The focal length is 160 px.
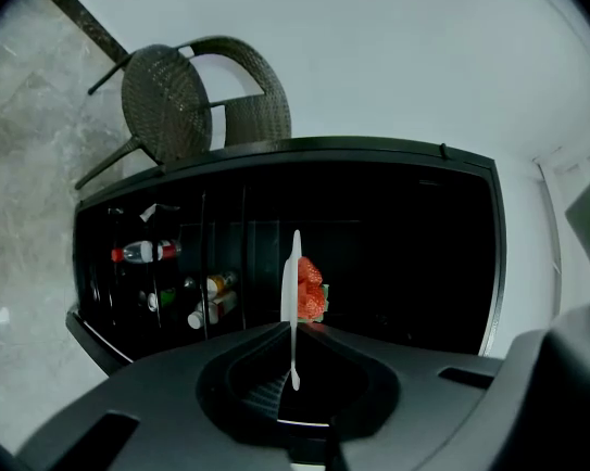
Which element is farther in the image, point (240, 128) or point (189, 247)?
point (240, 128)

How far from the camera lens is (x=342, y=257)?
43.0 cm

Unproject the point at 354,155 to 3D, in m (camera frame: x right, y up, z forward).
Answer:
(0.066, 0.088, 0.167)

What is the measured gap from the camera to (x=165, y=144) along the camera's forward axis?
33.8 cm

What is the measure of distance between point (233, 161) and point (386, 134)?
0.79 metres

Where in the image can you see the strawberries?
(310,290)

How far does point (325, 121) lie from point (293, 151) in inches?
25.00

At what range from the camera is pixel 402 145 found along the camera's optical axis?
159 millimetres

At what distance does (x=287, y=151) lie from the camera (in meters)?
0.18

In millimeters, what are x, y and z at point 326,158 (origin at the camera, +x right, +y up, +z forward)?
(35, 85, 171)

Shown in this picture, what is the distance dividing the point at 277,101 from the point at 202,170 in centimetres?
58.9

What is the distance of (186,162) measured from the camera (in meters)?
0.20

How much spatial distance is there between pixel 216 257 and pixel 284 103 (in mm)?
648

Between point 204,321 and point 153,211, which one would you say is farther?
point 153,211

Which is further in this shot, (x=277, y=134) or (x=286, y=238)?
(x=277, y=134)

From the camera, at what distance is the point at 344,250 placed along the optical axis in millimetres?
431

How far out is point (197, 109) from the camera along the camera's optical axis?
45.2 cm

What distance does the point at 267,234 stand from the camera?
1.465 ft
